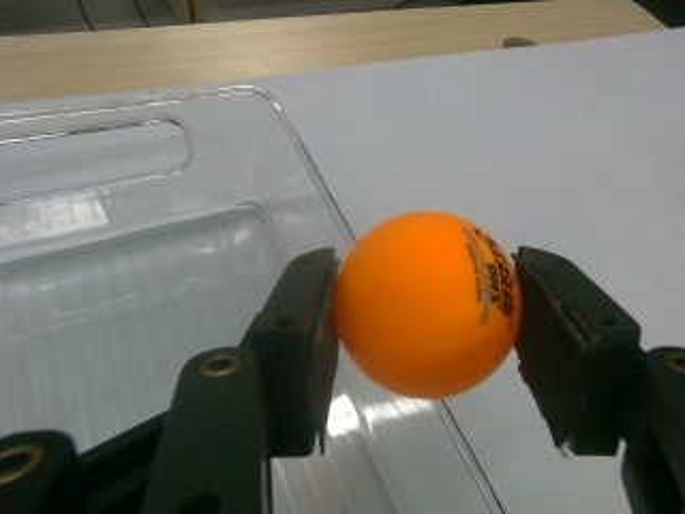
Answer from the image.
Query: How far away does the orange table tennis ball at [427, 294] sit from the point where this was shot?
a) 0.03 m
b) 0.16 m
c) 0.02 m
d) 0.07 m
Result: d
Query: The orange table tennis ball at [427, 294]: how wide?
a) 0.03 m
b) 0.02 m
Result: a
